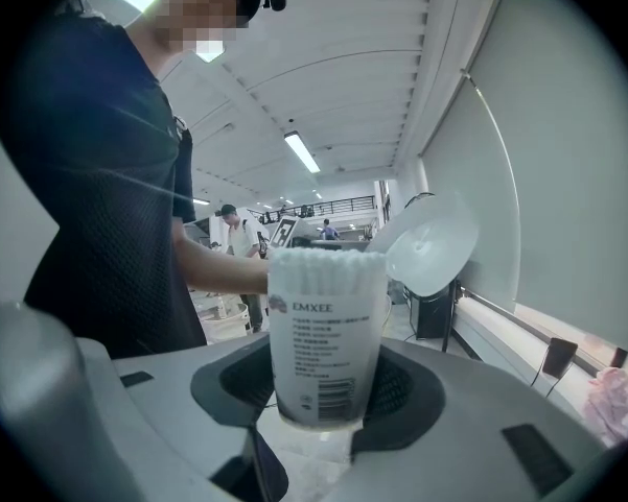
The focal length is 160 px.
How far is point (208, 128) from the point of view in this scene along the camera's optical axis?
161.5 centimetres

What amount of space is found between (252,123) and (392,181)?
11.139 ft

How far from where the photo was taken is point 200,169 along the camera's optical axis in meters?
2.520

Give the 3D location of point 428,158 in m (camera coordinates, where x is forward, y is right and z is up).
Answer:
(1.960, 1.807, 1.498)

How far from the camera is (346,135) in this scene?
2.245 m

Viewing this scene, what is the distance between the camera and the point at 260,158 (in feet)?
8.714

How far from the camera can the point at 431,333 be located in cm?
136.5

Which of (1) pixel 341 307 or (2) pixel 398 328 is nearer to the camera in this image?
(1) pixel 341 307

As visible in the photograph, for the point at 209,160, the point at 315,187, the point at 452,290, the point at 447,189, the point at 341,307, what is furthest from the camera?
the point at 315,187

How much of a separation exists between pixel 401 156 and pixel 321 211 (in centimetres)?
302.7

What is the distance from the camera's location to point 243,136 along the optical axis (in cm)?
197.1

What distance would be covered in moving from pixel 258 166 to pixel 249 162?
0.239 metres

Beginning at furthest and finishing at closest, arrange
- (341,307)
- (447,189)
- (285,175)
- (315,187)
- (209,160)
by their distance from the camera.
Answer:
(315,187) → (285,175) → (209,160) → (447,189) → (341,307)

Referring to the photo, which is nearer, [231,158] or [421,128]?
[421,128]

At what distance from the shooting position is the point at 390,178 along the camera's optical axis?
11.322 feet

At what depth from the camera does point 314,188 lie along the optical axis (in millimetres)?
4213

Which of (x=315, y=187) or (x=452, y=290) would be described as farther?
(x=315, y=187)

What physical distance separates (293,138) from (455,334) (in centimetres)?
305.6

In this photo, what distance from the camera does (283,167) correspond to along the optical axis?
10.265 feet

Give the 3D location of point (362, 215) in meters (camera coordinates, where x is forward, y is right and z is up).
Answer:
(4.845, 1.527, 1.143)

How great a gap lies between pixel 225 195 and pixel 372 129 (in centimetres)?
386.3

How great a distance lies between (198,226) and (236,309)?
554.1 centimetres

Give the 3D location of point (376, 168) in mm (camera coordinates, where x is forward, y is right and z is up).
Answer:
(3461, 1517, 2033)
